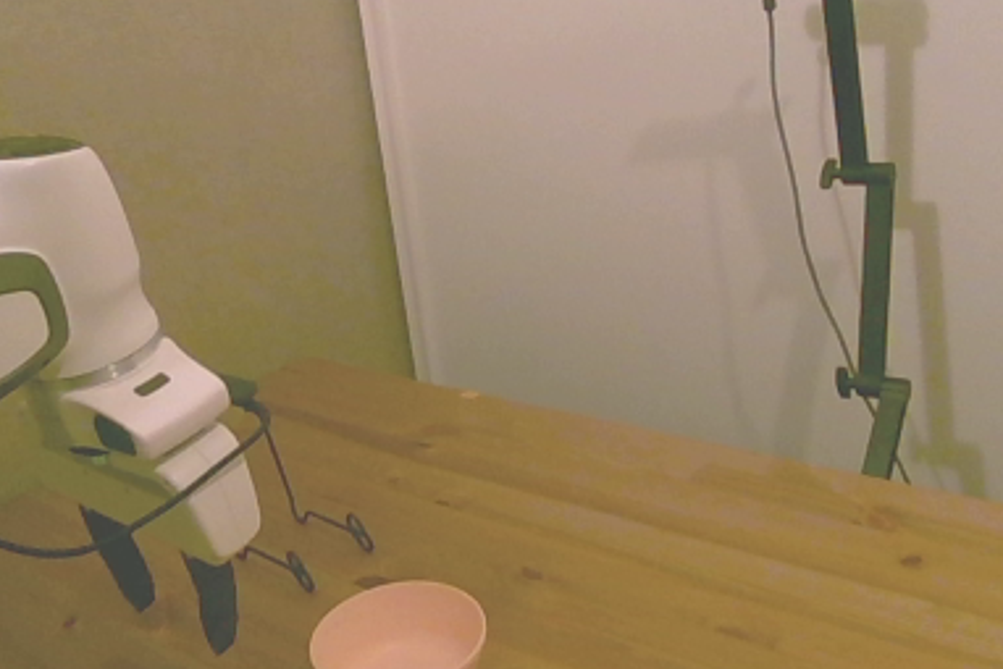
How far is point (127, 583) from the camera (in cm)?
71.5
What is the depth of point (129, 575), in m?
0.716
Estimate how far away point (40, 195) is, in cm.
55.2
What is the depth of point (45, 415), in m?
0.603
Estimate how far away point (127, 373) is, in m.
0.599
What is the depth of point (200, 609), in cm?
65.8
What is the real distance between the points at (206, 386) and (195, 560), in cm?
11.8
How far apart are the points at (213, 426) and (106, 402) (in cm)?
6.2
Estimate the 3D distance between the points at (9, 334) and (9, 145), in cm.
10.7
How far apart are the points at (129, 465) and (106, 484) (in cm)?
3.8
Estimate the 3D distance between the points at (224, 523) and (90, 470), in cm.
12.0
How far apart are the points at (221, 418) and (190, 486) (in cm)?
4.6
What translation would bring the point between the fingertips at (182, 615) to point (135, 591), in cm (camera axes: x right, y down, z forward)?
-3.7, -1.1, 1.5
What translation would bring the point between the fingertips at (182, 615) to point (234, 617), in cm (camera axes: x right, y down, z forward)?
4.2, -0.9, -2.8
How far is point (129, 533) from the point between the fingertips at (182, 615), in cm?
6.7
